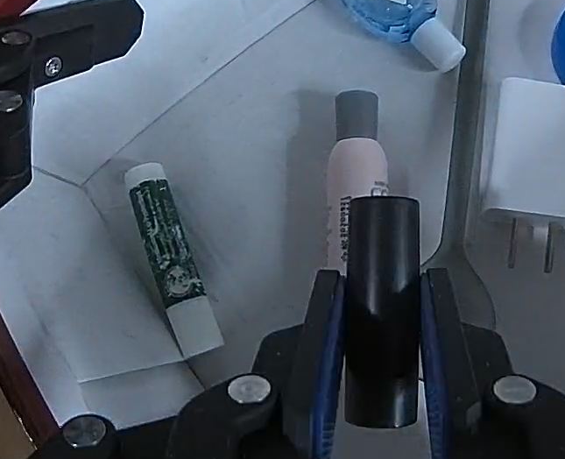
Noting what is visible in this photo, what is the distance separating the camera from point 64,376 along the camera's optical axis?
0.115 metres

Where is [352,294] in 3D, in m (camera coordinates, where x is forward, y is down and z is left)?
(0.118, 0.014, -0.015)

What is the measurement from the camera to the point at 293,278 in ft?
0.628

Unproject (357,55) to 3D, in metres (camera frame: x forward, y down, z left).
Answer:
(0.198, -0.066, -0.028)

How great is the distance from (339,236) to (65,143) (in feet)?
0.336

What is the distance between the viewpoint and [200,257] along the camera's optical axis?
0.200 meters

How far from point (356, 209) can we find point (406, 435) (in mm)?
99

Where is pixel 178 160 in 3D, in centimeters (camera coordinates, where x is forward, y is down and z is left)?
(20.7, -2.6, 4.1)

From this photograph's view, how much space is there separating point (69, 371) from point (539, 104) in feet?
0.524

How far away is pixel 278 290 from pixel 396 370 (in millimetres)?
83

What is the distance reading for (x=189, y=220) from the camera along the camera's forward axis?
0.664 feet

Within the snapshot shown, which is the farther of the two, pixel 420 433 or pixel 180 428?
pixel 420 433

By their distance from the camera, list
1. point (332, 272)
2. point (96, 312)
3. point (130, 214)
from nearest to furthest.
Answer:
point (332, 272), point (96, 312), point (130, 214)

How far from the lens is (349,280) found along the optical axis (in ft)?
0.392

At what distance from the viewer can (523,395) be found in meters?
0.074

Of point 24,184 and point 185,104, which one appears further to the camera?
point 185,104

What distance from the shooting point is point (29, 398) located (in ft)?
0.332

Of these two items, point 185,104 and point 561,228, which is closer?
point 561,228

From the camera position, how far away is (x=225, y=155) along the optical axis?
203 millimetres

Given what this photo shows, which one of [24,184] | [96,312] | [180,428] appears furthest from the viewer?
[96,312]

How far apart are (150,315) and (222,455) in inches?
4.87

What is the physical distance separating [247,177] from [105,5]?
86 mm

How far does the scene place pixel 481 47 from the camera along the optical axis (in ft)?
0.610
